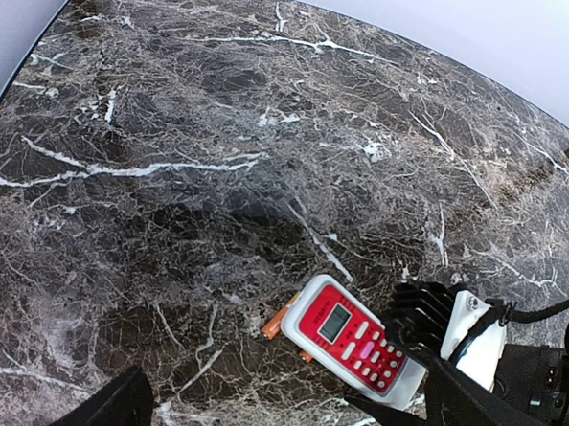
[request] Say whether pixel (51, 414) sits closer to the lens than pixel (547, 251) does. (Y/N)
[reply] Y
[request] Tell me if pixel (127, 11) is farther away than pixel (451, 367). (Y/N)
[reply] Y
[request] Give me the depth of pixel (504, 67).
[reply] 48.6 centimeters
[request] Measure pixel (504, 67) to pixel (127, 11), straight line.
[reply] 63.4 centimeters
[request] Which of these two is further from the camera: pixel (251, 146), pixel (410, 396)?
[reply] Pixel (251, 146)
